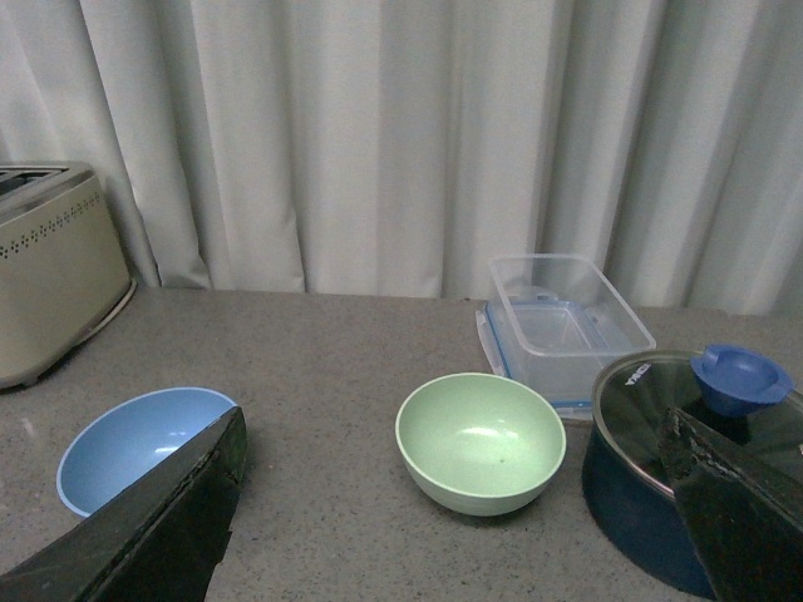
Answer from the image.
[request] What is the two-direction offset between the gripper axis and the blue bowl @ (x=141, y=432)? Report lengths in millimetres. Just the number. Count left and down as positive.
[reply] (+232, +235)
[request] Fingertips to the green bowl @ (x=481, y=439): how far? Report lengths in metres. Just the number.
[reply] 0.362
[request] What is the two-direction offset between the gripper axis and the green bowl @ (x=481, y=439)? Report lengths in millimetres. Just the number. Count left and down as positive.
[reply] (-61, +254)
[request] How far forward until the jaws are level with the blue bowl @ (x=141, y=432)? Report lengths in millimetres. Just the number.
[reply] 237
